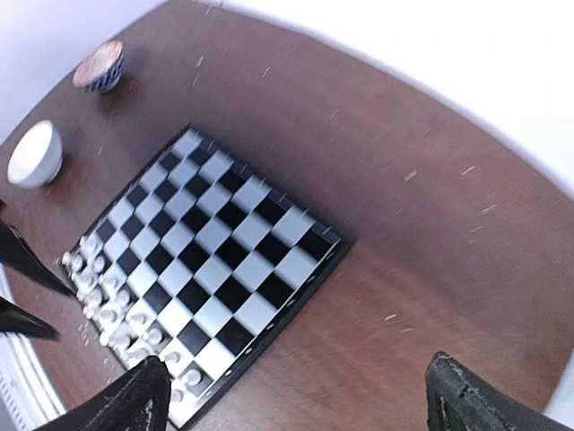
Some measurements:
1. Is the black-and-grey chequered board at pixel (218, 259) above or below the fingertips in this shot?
The black-and-grey chequered board at pixel (218, 259) appears above the fingertips in the shot.
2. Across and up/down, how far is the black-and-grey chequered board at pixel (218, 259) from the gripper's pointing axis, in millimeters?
The gripper should go 81 mm to the left and 88 mm down.
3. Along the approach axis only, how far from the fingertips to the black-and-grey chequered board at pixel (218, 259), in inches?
Estimated 8.3 in.
